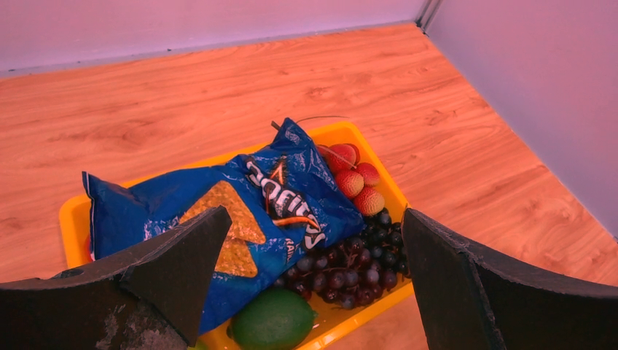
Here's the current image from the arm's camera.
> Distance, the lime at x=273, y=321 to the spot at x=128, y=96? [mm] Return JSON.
{"value_mm": 403}
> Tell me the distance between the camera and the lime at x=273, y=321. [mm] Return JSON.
{"value_mm": 303}
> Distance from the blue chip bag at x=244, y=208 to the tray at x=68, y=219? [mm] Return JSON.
{"value_mm": 180}
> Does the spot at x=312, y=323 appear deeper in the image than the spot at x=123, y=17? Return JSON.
{"value": false}
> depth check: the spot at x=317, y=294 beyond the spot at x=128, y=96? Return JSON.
{"value": false}
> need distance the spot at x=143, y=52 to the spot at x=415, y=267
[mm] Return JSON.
{"value_mm": 596}
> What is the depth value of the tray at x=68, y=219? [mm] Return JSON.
{"value_mm": 313}
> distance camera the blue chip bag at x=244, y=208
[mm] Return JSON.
{"value_mm": 304}
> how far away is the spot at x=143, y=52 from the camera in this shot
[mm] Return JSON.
{"value_mm": 547}
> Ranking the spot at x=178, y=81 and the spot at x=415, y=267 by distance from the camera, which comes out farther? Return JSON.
{"value": "spot at x=178, y=81"}
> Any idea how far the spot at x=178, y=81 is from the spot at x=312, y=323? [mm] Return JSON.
{"value_mm": 429}
